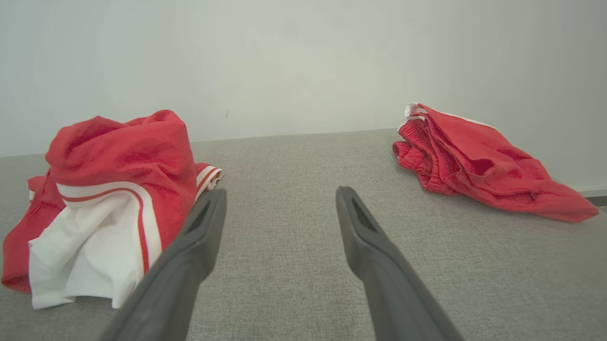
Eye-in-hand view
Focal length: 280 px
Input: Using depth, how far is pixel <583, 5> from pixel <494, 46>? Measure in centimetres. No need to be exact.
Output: ~19 cm
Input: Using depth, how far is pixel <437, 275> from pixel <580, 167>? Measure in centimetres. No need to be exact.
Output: ~79 cm
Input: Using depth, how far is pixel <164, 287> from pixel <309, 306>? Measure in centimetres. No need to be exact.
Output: ~15 cm
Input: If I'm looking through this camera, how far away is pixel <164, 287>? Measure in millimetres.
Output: ~64 mm
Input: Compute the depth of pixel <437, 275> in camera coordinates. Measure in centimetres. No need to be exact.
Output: ~21 cm
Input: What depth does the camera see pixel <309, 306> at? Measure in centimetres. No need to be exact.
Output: ~19 cm
